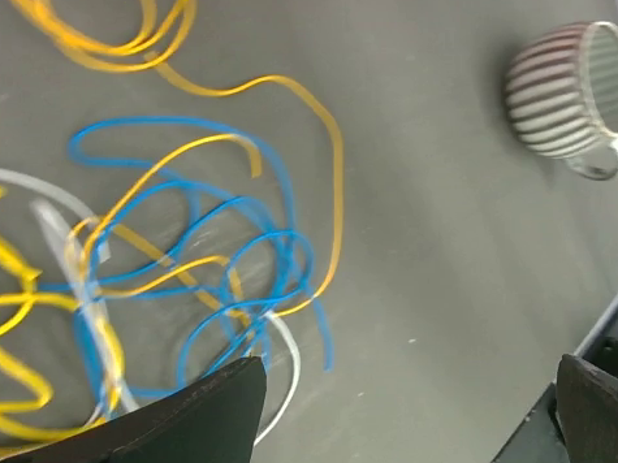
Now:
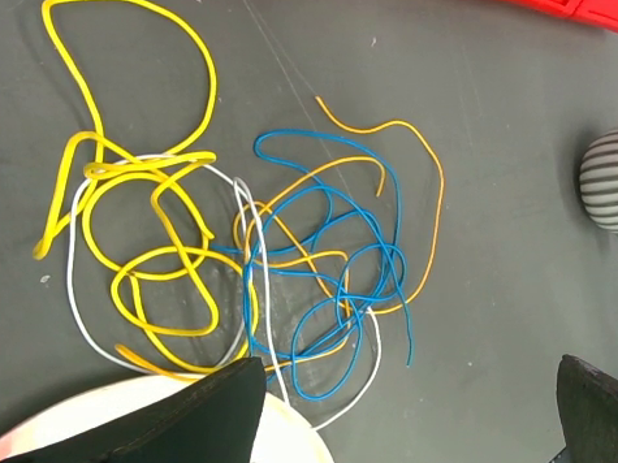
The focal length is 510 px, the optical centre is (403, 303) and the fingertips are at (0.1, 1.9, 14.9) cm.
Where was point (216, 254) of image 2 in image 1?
[49, 295]
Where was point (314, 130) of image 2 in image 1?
[147, 114]
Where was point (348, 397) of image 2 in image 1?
[268, 414]
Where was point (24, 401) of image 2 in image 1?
out of view
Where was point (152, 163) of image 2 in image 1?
out of view
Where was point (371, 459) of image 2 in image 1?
out of view
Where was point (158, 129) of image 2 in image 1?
out of view
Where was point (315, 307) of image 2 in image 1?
[201, 325]
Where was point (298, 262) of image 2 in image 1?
[166, 278]
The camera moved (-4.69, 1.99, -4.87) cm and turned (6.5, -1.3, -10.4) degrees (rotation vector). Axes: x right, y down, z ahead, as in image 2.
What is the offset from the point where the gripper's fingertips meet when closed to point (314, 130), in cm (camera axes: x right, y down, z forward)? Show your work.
Match in image 1: (147, 114)
Lens distortion: small
Without the rotation = (147, 114) rotated by (-6.5, 1.3, 10.4) degrees = (202, 139)
Shift in x = 202 − 314 = -112 px
Pixels from centre = 202 − 403 = -201 px
Depth = (focal length × move right − pixels from centre × move ahead) / shift = (510 × (-4.69) − (-201) × (-4.87)) / (-112) = (-2391.9 − 978.87) / (-112) = -3370.77 / (-112) = 30.1 cm
Right of the camera = (x − centre x) × depth / focal length = (314 − 403) × 30.1 / 510 = -5.3 cm
Down from the camera = (y − centre y) × depth / focal length = (130 − 303) × 30.1 / 510 = -10.2 cm
From the fingertips = (right, down, depth) − fingertips = (-5.3, -10.2, 30.1) − (0.1, 1.9, 14.9) = (-5.4, -12.1, 15.2) cm
Is that point where the fingertips would close? no
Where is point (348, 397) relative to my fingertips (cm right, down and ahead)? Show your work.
Match in image 1: (268, 414)
Lens distortion: small
Without the rotation = (268, 414) rotated by (-6.5, 1.3, 10.4) degrees = (253, 449)
Shift in x = 253 − 348 = -95 px
Pixels from centre = 253 − 403 = -150 px
Depth = (focal length × move right − pixels from centre × move ahead) / shift = (510 × (-4.69) − (-150) × (-4.87)) / (-95) = (-2391.9 − 730.5) / (-95) = -3122.4 / (-95) = 32.9 cm
Right of the camera = (x − centre x) × depth / focal length = (348 − 403) × 32.9 / 510 = -3.5 cm
Down from the camera = (y − centre y) × depth / focal length = (397 − 303) × 32.9 / 510 = 6.1 cm
From the fingertips = (right, down, depth) − fingertips = (-3.5, 6.1, 32.9) − (0.1, 1.9, 14.9) = (-3.6, 4.2, 18.0) cm
Is that point where the fingertips would close? no
